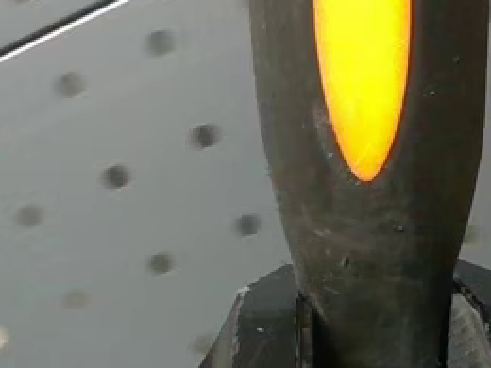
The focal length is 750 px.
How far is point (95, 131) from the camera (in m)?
0.197
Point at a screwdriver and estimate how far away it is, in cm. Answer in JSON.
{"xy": [371, 48], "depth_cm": 7.2}
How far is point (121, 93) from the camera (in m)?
0.195
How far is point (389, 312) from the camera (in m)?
0.081
